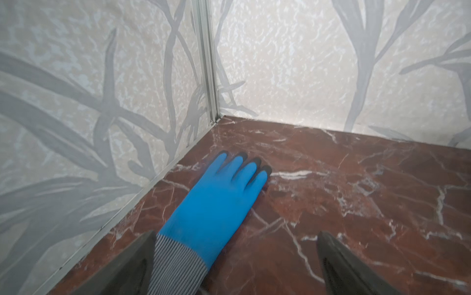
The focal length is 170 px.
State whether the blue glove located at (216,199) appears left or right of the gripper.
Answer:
left
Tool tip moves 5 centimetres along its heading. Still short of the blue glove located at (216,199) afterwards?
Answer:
yes
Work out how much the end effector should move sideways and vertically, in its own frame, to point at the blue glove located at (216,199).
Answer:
2.5 centimetres left, then 8.2 centimetres down
